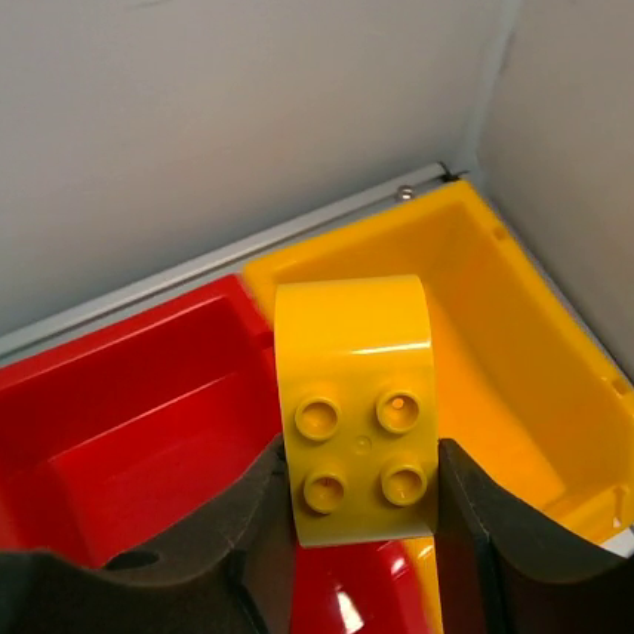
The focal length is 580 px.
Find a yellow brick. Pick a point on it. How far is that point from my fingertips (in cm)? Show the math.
Where the fingertips would meet: at (366, 451), depth ≈ 14.9 cm
Yellow brick: at (356, 391), depth ≈ 11.7 cm
Ahead = object depth - fingertip depth = 11.7 - 14.9 = -3.2 cm
Right of the fingertips ≈ -0.2 cm
Down from the fingertips ≈ -1.7 cm
Straight-line distance = √(ahead² + right² + down²) = √((-3.2)² + (-0.2)² + (-1.7)²) = 3.6 cm
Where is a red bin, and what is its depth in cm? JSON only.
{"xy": [117, 430], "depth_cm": 28.3}
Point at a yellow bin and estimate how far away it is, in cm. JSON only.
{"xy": [568, 357], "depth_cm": 26.2}
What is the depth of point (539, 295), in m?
0.265
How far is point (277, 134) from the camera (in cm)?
32.5
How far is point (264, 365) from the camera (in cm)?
23.4
